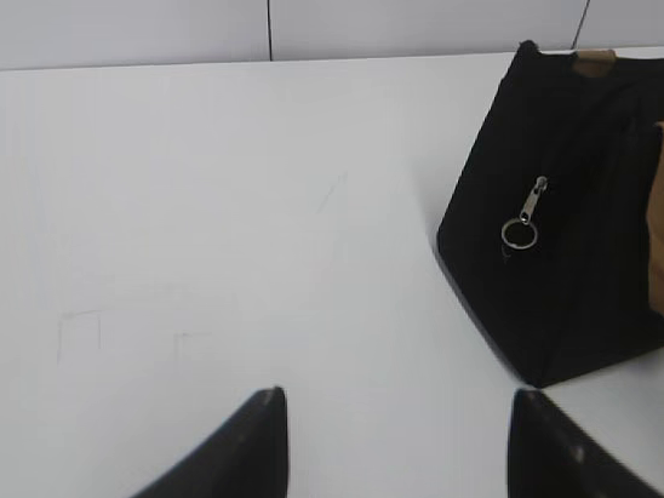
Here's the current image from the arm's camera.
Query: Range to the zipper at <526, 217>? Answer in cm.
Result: 34.5
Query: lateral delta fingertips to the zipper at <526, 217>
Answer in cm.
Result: right 7.6
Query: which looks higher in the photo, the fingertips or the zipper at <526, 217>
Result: the zipper at <526, 217>
